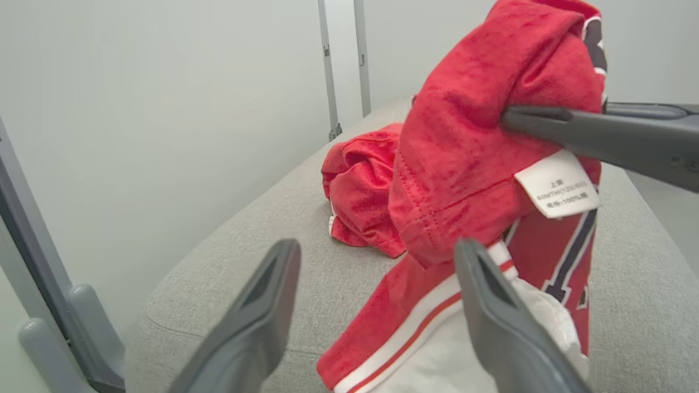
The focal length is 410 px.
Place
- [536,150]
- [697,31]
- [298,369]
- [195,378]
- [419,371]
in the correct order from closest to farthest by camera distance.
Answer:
[195,378]
[536,150]
[419,371]
[298,369]
[697,31]

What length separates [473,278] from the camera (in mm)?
83

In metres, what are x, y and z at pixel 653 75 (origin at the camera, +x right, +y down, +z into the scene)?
(0.874, -0.354, 1.091)

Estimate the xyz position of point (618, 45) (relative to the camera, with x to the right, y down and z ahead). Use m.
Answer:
(0.762, -0.434, 1.094)

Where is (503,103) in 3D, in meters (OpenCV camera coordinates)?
(0.068, -0.041, 0.174)

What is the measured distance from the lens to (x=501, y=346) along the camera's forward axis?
2.68 inches

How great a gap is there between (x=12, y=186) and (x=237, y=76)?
55.1 cm

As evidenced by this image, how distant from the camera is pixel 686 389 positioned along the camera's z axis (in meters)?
0.232

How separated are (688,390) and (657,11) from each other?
3.904 feet

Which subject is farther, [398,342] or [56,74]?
[56,74]

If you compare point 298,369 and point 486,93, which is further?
point 298,369

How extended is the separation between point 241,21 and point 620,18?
1008 millimetres

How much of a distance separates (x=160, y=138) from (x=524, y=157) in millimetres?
742

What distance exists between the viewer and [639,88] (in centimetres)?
111.7

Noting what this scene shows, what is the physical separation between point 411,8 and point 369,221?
3.594ft

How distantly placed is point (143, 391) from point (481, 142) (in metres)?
0.383

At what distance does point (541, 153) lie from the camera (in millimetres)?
171

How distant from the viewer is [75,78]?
623 mm

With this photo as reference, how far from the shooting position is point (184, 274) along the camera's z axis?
43.0 cm

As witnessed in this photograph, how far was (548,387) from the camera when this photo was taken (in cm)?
5.6

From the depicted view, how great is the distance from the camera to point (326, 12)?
4.596 feet

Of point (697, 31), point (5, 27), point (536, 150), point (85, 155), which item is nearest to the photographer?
point (536, 150)
